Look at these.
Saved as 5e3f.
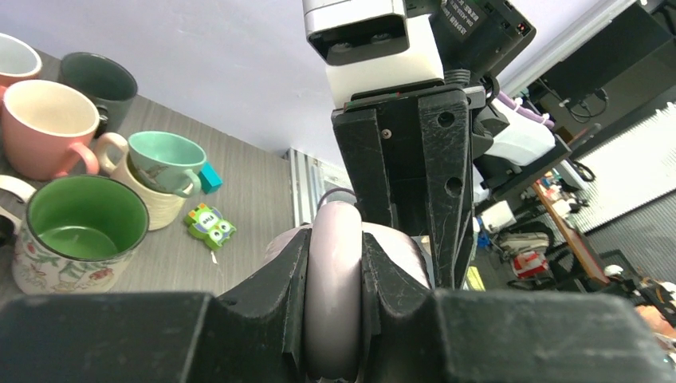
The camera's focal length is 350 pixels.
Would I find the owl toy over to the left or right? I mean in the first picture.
left

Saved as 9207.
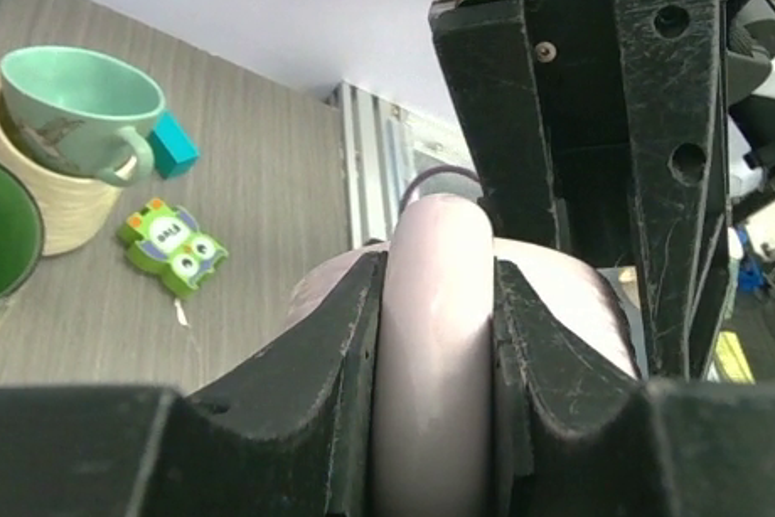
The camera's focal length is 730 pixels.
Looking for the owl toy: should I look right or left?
left

